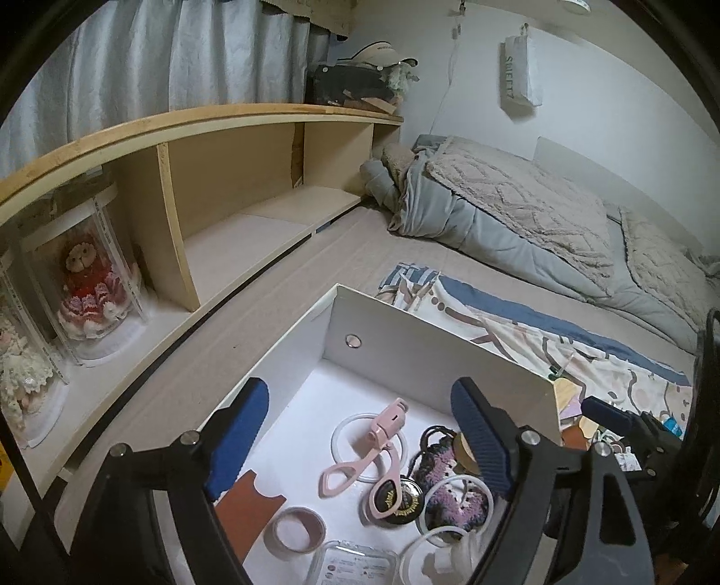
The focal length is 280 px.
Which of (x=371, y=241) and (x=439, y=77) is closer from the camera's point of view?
(x=371, y=241)

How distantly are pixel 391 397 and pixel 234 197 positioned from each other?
2.065 ft

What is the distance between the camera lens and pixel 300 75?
0.69 meters

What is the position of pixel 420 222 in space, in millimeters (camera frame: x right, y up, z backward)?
(159, 217, -665)

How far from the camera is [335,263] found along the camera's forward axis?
0.55 metres

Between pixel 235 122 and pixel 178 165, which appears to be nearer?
pixel 235 122

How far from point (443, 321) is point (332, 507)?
0.32 metres

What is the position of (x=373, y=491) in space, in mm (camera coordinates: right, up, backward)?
(13, -163, -208)

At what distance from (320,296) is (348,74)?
32.54 inches

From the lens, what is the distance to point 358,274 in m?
0.53

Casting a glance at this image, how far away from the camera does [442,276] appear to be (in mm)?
548

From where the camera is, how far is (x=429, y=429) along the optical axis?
0.29 metres

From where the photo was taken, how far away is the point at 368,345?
30.1 centimetres

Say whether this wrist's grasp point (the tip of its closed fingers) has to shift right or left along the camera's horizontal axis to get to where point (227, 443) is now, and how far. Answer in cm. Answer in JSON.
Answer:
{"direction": "left", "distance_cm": 4.1}

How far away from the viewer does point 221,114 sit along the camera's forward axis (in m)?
0.26

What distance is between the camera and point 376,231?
27.56 inches

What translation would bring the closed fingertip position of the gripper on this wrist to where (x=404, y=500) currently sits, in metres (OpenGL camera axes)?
(0.042, -0.138, -0.073)

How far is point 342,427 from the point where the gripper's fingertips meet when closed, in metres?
0.17

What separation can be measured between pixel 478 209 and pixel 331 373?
0.57 m

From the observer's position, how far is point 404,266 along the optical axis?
0.57 metres

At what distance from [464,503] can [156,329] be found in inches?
17.53

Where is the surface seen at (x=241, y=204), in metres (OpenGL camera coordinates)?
(-0.320, 0.284, -0.674)

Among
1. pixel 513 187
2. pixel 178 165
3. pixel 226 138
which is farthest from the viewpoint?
pixel 513 187

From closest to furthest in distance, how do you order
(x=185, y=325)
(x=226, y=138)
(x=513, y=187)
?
(x=185, y=325), (x=226, y=138), (x=513, y=187)

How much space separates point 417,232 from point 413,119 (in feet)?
2.03

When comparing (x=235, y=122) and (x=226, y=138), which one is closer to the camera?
(x=235, y=122)

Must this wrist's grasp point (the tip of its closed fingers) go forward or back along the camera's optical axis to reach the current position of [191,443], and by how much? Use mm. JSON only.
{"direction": "back", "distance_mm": 63}
